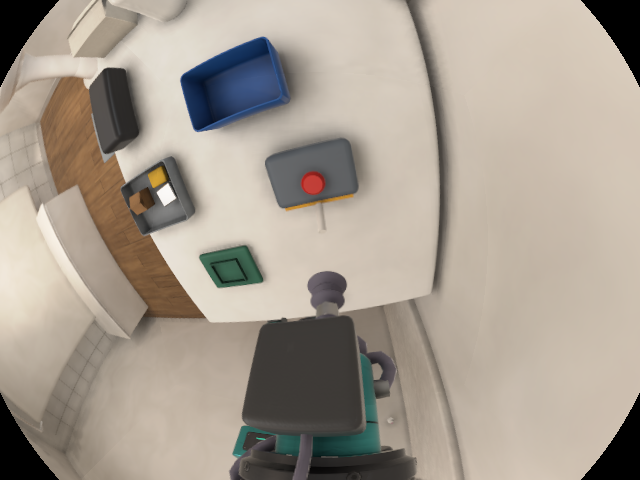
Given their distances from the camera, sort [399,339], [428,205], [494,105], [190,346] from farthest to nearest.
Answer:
[190,346]
[399,339]
[428,205]
[494,105]

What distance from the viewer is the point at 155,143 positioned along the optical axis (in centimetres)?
30.7

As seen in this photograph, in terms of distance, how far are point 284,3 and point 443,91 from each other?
0.984 feet

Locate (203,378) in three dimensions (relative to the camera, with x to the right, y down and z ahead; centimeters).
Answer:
(-96.1, 114.3, 131.9)

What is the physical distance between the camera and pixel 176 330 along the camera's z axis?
1.842 meters

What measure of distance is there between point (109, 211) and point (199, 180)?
1.994m

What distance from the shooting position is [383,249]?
1.392 ft

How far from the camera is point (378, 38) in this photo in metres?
0.220

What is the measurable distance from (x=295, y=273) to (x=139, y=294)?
2608 mm

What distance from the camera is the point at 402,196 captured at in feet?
1.193

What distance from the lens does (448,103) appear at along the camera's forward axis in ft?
0.826

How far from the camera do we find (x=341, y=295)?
11.8 cm

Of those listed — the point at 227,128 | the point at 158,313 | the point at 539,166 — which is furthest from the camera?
the point at 158,313

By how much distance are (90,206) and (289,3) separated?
2.555 metres

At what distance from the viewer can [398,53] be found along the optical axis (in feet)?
0.760

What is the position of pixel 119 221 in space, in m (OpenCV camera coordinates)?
(-1.856, -0.171, 1.354)

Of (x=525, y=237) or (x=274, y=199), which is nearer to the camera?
(x=525, y=237)

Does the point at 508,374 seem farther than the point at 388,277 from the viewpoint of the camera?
No

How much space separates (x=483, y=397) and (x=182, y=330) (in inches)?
98.27

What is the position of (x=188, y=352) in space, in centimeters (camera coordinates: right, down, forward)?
(-125.4, 107.3, 157.0)

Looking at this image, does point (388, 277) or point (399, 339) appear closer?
point (388, 277)

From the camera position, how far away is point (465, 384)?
0.315 metres

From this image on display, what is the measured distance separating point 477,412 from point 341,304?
1.462ft
